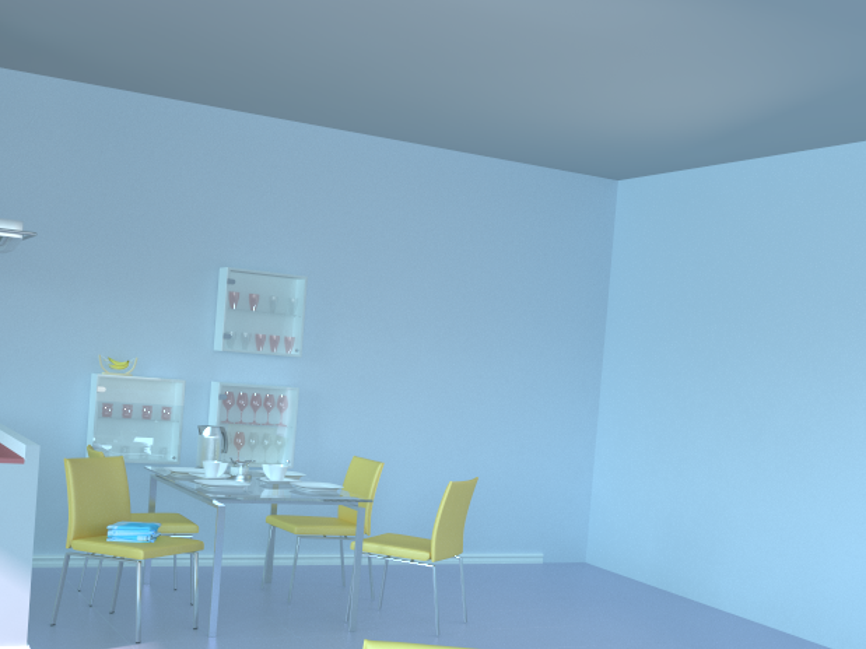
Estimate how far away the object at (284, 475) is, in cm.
619.0
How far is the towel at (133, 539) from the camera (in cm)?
522.3
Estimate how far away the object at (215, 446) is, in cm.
621.8
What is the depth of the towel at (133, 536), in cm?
522.7
